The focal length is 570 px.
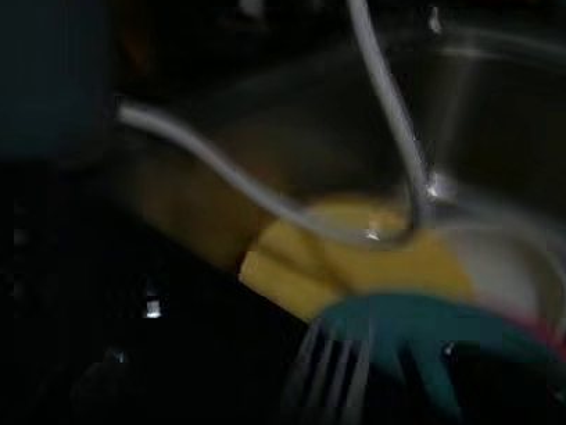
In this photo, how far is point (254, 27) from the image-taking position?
1.628 ft

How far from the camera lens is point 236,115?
42.7 centimetres

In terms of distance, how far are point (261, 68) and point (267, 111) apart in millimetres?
33

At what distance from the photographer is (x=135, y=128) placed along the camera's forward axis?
358 mm

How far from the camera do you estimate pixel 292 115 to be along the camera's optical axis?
0.475 metres

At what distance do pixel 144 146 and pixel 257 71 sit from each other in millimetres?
123

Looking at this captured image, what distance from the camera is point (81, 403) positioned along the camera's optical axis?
0.297 ft

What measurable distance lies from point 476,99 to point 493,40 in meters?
0.060

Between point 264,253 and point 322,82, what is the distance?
6.03 inches

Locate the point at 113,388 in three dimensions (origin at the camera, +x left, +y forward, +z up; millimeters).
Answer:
(32, 100, -33)

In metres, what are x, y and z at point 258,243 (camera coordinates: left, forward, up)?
(0.022, 0.490, -0.028)

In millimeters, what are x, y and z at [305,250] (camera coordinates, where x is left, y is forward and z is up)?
(-19, 491, -34)

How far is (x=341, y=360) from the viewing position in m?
0.115

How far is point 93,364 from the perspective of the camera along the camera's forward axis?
101 millimetres

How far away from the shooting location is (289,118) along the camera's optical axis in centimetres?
47.3

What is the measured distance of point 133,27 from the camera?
371 mm
